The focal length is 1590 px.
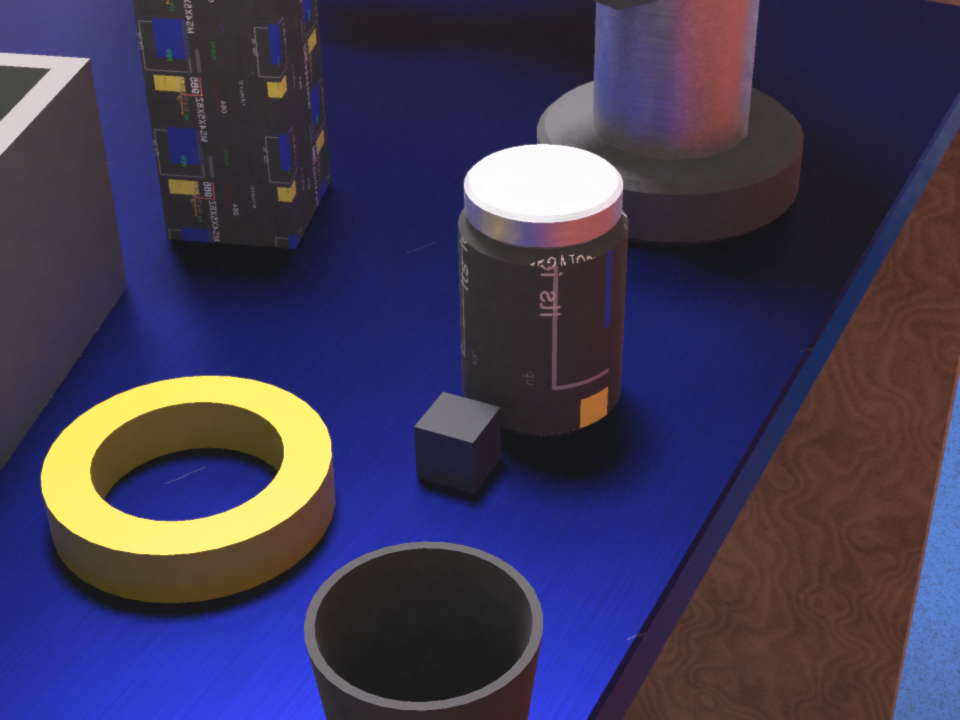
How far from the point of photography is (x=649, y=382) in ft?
2.315

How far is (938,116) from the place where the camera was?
3.016 ft

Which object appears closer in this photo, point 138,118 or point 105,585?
point 105,585

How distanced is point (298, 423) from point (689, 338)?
0.643 ft

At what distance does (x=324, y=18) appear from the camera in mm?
1051

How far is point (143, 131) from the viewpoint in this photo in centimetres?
91.8

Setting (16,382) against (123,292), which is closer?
(16,382)

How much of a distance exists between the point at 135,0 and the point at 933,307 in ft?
2.220

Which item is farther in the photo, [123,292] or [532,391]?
[123,292]

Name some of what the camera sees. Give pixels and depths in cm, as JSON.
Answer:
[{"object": "cube", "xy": [458, 442], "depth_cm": 63.2}, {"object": "jar", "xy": [543, 287], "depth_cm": 62.5}]

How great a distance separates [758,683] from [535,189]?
0.945 meters

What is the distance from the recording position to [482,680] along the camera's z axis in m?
0.497

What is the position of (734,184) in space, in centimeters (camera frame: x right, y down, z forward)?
(12.6, -8.7, 78.7)

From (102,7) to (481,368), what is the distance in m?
0.541

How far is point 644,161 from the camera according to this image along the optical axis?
2.636 feet

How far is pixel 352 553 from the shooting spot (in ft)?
2.017

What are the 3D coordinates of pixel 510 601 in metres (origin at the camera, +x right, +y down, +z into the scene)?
(0.009, 0.072, 0.473)

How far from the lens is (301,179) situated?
804 millimetres
